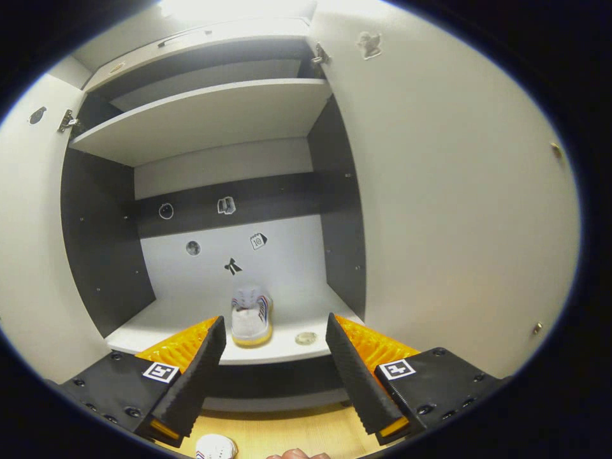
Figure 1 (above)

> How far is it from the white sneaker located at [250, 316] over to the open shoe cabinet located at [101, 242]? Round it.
35 cm
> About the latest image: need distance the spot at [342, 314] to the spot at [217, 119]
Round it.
47 cm
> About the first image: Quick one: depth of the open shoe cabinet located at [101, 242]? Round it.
25 cm
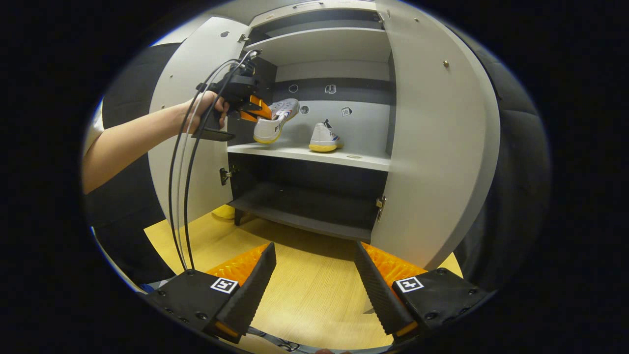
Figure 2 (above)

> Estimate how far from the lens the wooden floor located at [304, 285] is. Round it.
30 cm
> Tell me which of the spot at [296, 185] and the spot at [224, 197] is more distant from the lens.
The spot at [296, 185]
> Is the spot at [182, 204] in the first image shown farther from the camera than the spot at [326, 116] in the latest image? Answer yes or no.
No
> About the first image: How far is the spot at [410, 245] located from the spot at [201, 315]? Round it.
40 cm
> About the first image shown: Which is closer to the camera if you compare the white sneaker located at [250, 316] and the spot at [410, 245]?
The spot at [410, 245]
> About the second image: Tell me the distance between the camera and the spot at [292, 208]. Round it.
47 cm
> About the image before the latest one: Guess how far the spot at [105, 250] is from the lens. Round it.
26 cm
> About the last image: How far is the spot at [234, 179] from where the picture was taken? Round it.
48 cm
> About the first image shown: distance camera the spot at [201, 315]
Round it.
34 cm
